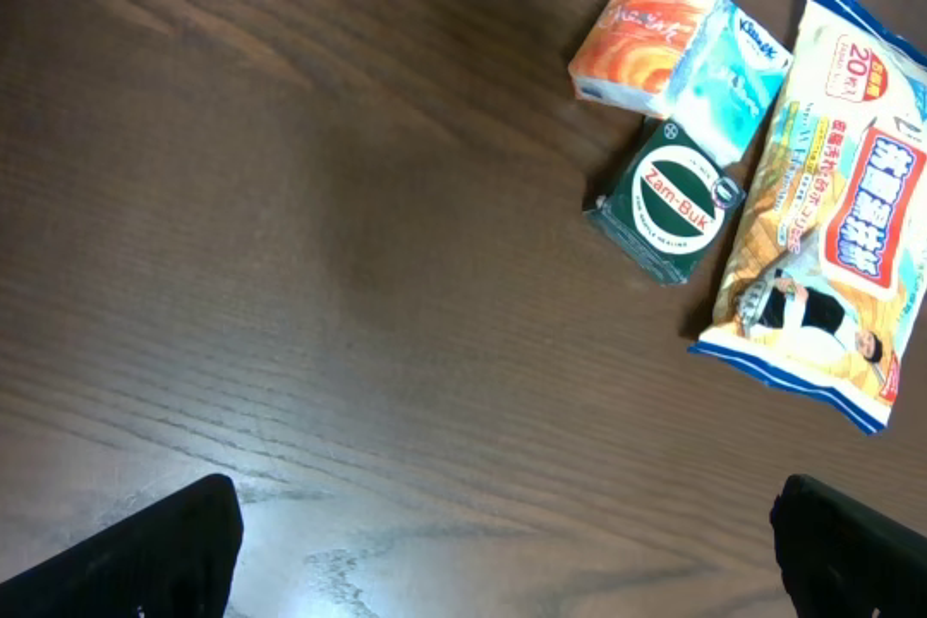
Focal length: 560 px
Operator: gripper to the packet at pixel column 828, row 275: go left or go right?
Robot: Right.
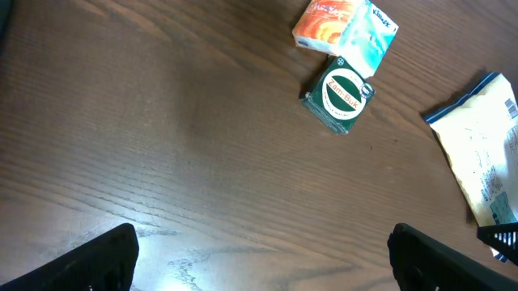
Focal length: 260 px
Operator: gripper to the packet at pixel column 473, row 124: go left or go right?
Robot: Right.
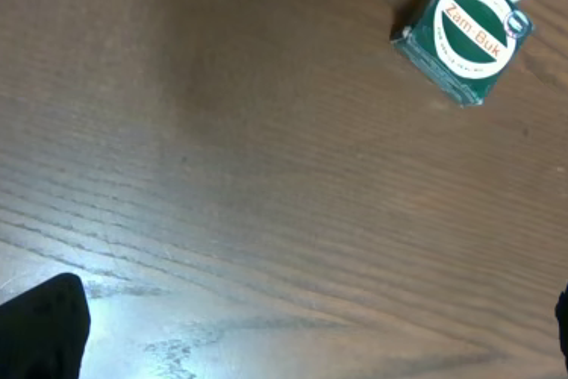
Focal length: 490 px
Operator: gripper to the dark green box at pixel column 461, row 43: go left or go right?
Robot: Right.
